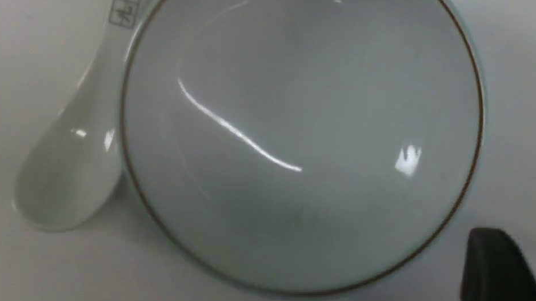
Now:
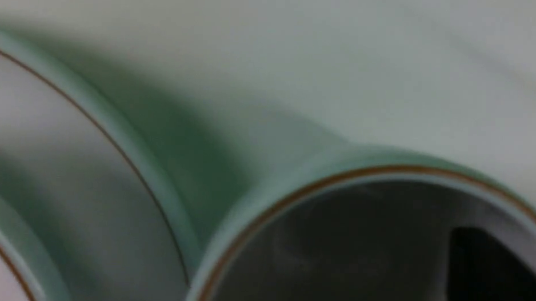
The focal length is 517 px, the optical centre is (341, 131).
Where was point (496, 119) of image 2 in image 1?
out of view
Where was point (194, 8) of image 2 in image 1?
out of view
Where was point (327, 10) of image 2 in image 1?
out of view
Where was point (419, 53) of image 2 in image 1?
out of view
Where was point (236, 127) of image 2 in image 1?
out of view
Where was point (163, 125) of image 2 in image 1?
out of view
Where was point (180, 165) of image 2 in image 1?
out of view
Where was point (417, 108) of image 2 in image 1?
out of view
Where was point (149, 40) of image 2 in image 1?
out of view
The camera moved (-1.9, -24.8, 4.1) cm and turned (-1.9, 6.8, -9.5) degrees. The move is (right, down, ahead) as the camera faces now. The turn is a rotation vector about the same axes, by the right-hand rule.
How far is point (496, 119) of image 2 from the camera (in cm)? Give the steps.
In image 1: out of view, so can't triangulate
Depth ≈ 16.8 cm
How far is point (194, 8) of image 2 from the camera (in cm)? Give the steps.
In image 1: out of view, so can't triangulate
Depth ≈ 15.3 cm
